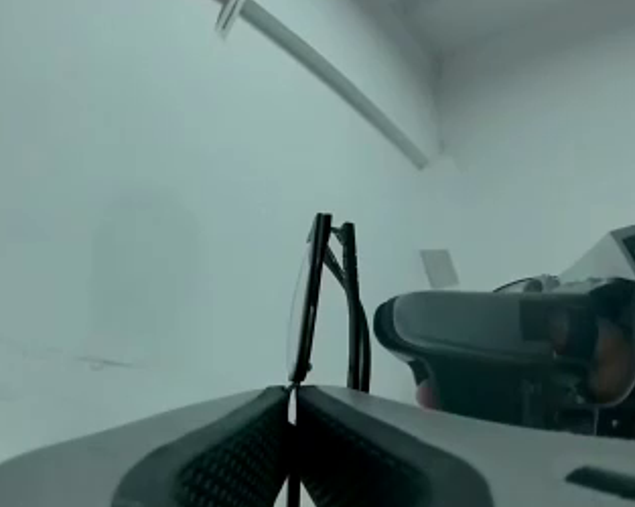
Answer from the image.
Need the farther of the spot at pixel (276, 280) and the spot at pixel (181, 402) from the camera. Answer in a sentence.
The spot at pixel (276, 280) is the more distant one.
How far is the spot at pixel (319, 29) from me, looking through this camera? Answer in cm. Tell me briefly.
Somewhere near 103.4 cm.
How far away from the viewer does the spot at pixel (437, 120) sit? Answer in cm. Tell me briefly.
Depth: 181.0 cm.
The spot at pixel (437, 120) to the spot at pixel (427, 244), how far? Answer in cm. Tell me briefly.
Looks like 85.8 cm.
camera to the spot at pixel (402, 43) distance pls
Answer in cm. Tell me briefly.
Estimated at 162.2 cm.
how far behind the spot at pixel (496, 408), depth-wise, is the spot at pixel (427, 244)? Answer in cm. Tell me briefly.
Just about 141.6 cm.
